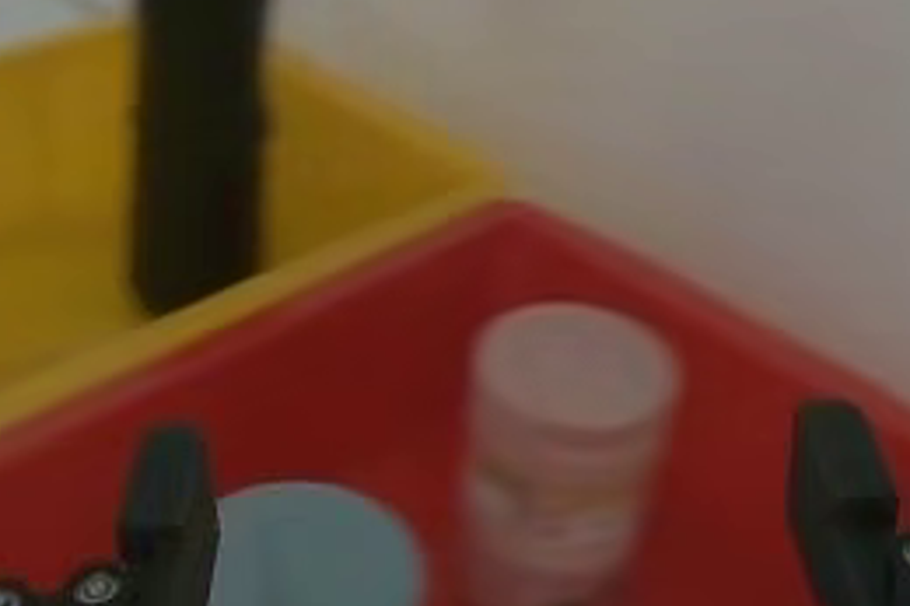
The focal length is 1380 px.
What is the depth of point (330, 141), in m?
0.479
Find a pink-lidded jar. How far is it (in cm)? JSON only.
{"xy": [575, 387], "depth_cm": 33.3}
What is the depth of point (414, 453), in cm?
41.9
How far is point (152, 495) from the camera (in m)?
0.160
